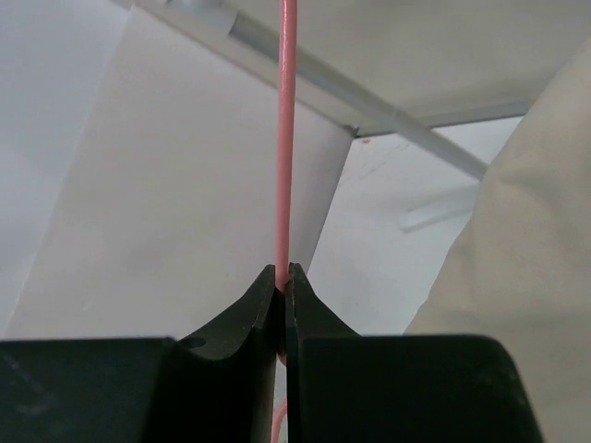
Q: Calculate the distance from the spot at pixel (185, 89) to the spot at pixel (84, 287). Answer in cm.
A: ~45.4 cm
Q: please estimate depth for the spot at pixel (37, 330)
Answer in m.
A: ~0.693 m
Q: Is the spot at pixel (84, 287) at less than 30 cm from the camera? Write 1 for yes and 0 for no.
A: 0
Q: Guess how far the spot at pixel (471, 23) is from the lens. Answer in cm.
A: ~43.4 cm
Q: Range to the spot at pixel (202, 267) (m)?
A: ~0.840 m
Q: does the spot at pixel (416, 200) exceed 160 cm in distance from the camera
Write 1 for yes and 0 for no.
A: 0
